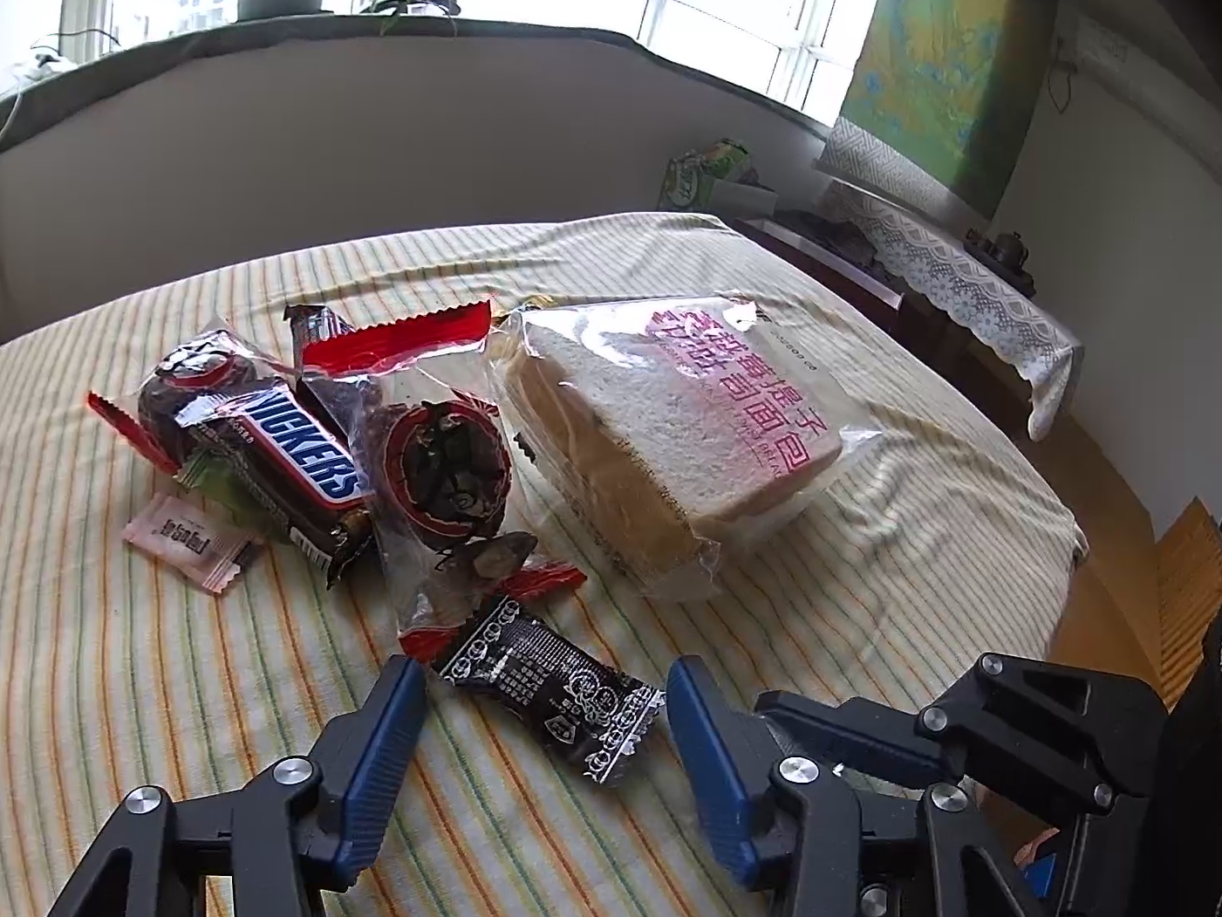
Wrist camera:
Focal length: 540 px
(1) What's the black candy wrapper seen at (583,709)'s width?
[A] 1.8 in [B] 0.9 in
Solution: [B]
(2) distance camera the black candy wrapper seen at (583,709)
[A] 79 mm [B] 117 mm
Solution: [B]
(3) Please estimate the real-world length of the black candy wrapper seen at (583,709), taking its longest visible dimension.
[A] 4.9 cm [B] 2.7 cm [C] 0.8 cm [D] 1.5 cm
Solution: [A]
